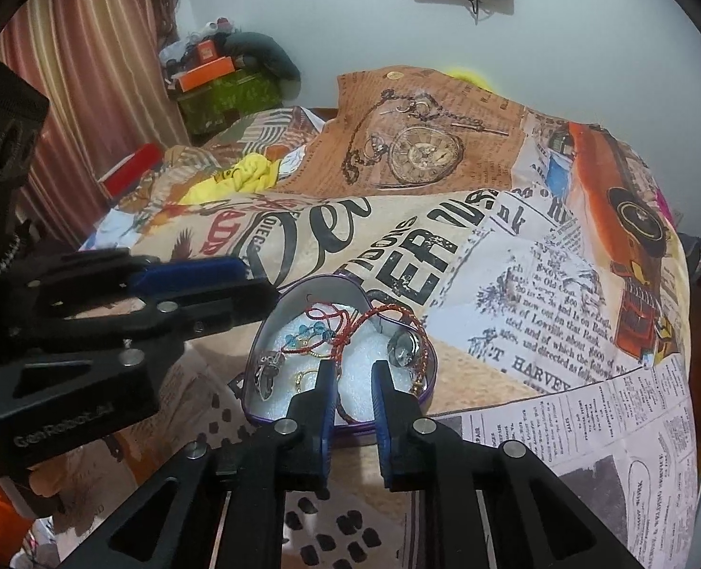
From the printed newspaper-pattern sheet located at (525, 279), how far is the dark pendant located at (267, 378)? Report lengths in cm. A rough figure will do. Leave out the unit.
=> 20
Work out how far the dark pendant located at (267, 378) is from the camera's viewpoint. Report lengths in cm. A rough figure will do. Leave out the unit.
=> 14
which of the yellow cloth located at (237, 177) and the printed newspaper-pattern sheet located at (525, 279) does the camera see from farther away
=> yellow cloth
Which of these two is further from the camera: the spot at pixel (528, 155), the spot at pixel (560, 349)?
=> spot at pixel (528, 155)
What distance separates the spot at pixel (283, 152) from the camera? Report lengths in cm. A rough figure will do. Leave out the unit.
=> 80
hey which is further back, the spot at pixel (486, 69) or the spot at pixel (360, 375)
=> spot at pixel (486, 69)
